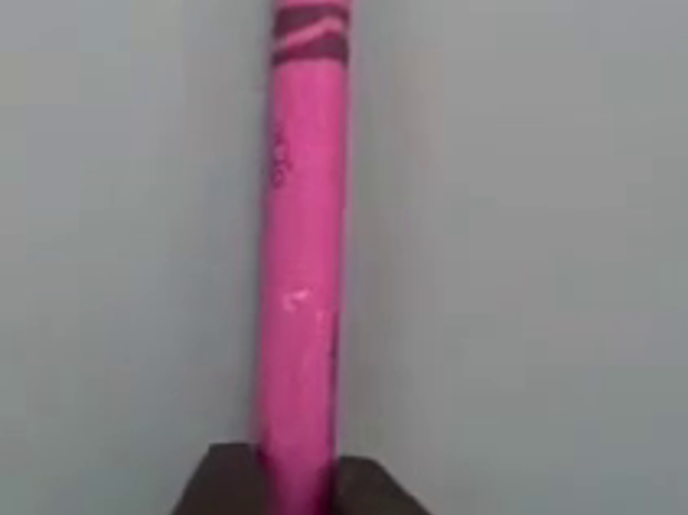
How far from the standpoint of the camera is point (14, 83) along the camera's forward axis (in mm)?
106

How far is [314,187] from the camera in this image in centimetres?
9.8

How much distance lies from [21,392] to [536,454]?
0.169ft

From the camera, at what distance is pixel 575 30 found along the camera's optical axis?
0.116m

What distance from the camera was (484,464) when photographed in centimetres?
10.6

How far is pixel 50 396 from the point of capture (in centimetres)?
10.1

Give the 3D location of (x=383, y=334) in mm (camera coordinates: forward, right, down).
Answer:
(107, 3, 8)

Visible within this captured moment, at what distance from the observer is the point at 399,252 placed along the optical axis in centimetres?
10.9

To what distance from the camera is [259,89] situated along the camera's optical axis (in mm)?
110

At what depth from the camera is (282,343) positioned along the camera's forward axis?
3.93 inches

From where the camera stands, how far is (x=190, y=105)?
0.108 metres

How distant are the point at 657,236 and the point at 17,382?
0.217 ft

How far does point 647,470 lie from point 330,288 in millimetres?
37

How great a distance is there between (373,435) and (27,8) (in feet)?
0.185

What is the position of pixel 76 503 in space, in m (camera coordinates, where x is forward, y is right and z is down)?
(0.100, -0.026, 0.024)

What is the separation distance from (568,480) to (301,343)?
0.101ft

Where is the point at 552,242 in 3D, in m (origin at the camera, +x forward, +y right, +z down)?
(0.111, 0.020, -0.001)
